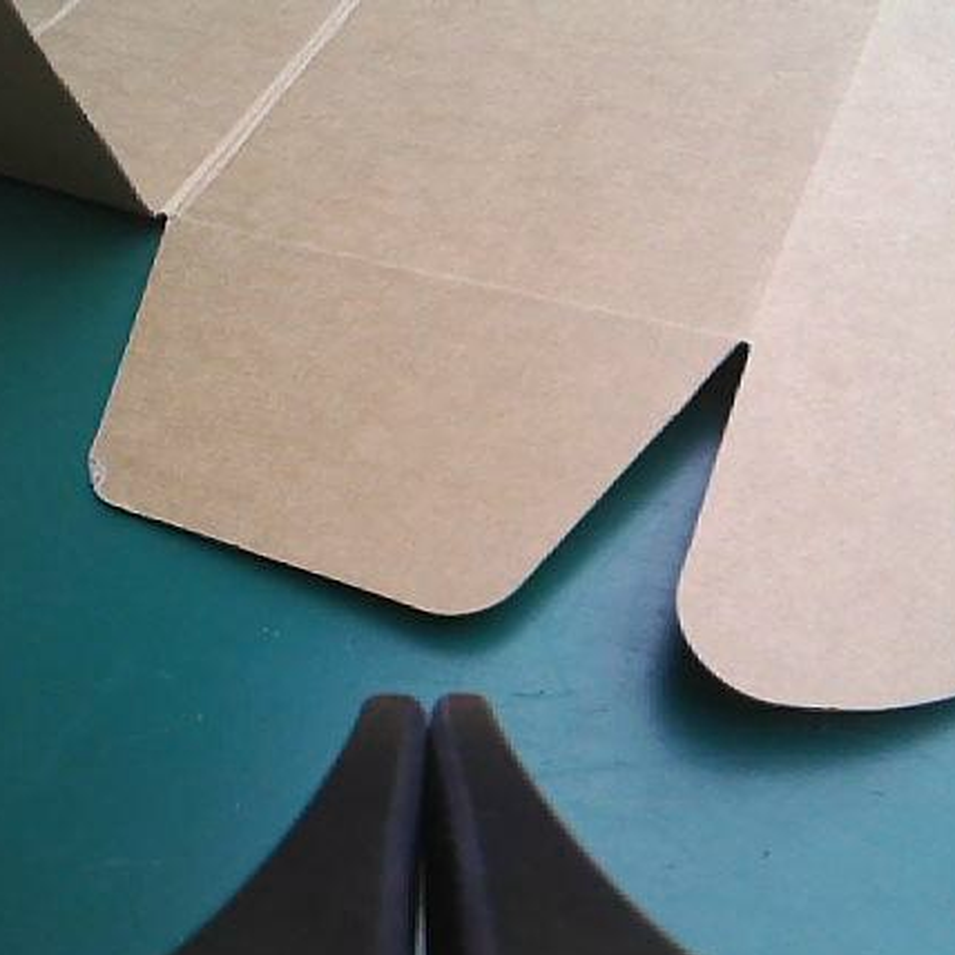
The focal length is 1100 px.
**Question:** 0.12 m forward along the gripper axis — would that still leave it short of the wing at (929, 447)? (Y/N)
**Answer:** Y

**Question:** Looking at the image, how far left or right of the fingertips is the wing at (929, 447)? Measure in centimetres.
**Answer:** 12.5 cm right

